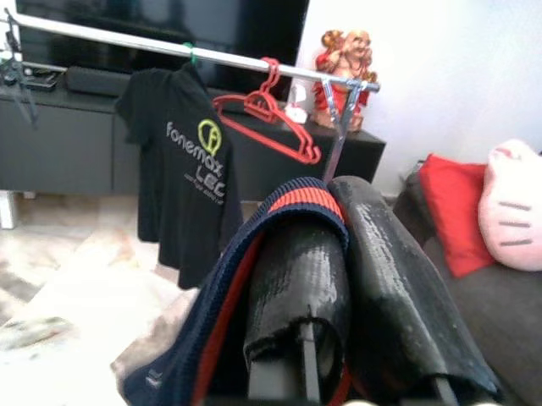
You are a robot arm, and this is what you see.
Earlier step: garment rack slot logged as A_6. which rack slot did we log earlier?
The rack slot logged earlier was A_6.

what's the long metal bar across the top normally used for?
hanging clothes

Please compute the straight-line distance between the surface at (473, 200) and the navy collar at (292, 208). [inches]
43.8

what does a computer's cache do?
It keeps frequently used data close at hand so it can be accessed faster.

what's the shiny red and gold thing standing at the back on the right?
It's a laughing Buddha style figurine.

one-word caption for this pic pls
Laundry

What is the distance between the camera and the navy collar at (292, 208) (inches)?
2.5

